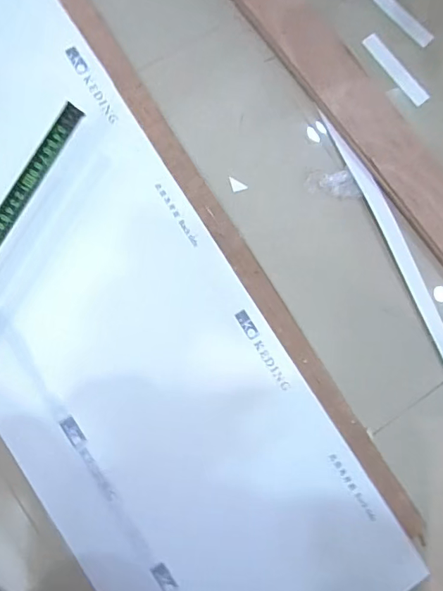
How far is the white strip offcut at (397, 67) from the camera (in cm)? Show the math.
Edge pixels: (366, 37), (424, 103)
Real span ≈ 13.0 cm
Apparent span = √((424 - 366)² + (103 - 37)²) = 88 px
Focal length ≈ 450 px
Depth = focal length · real span / apparent span = 450 · 13.0 / 88 = 66.5 cm
